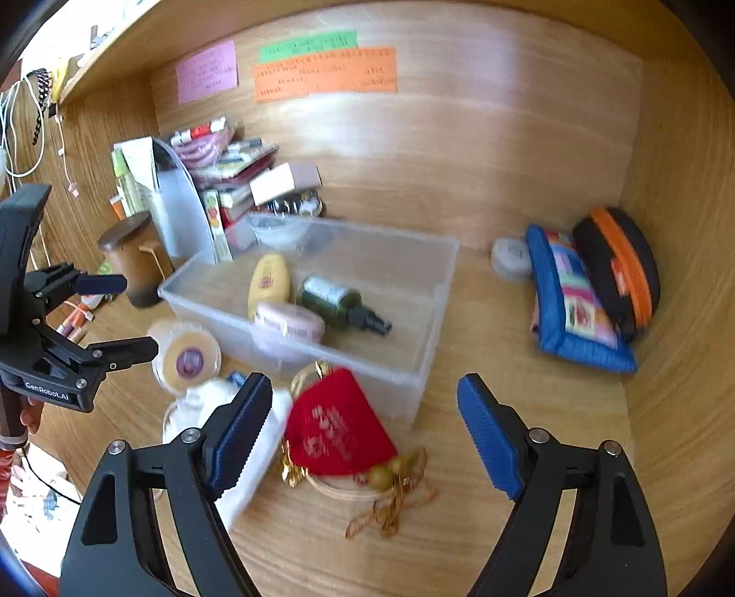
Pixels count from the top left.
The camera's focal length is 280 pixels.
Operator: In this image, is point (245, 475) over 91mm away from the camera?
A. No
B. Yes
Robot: B
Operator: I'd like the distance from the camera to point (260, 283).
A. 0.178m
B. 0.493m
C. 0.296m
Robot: C
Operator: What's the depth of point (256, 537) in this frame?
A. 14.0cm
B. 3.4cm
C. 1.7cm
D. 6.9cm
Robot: A
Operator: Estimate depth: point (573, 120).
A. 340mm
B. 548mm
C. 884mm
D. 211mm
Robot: D
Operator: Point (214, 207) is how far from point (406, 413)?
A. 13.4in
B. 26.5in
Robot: A
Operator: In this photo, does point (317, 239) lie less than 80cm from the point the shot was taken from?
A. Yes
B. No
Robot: A
